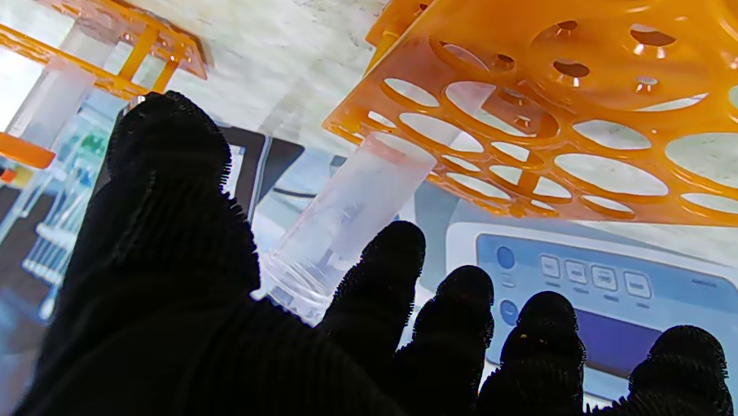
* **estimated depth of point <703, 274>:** 51.7 cm
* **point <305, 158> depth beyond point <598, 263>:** 24.6 cm
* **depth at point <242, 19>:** 26.3 cm
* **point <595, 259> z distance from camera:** 56.3 cm
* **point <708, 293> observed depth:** 50.8 cm
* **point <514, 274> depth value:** 59.1 cm
